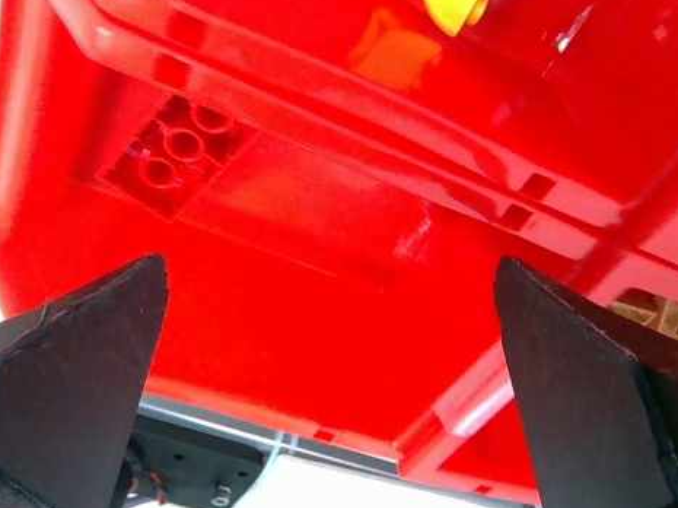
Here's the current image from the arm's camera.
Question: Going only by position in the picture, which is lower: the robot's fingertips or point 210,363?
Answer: In the picture, point 210,363 appears lower than the robot's fingertips.

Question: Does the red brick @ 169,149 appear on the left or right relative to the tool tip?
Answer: Confirmed: left.

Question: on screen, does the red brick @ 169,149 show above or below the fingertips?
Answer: In the picture, the red brick @ 169,149 is above the fingertips.

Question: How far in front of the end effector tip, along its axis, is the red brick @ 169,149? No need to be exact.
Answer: 6 cm forward.

